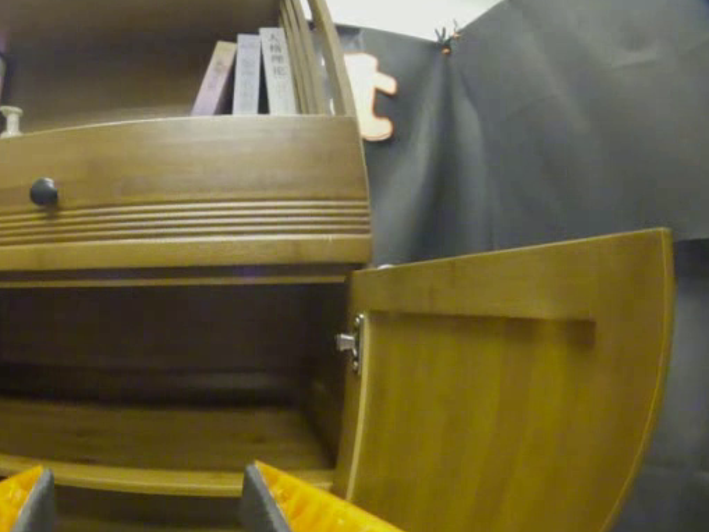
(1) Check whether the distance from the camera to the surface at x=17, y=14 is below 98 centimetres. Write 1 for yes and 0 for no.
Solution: 1
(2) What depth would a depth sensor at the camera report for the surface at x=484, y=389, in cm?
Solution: 23.4 centimetres
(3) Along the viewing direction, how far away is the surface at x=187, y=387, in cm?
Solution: 65.0 centimetres
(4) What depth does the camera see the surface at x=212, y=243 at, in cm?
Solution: 34.2 centimetres
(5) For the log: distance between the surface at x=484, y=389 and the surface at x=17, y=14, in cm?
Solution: 88.1 centimetres
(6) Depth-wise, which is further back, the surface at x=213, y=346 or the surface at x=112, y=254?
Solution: the surface at x=213, y=346
